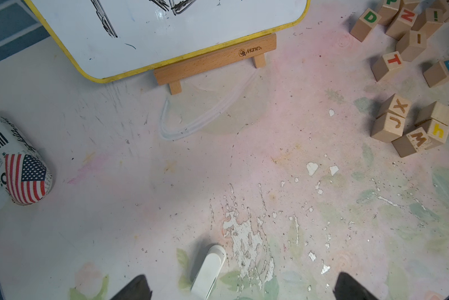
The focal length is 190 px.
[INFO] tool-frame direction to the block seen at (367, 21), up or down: up
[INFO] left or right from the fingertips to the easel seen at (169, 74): left
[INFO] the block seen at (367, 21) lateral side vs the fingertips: right
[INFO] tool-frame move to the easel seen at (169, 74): left: 4.2in / up: 3.0in / forward: 9.7in
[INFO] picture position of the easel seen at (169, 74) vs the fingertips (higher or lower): higher
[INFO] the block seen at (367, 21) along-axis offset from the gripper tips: 13.2in
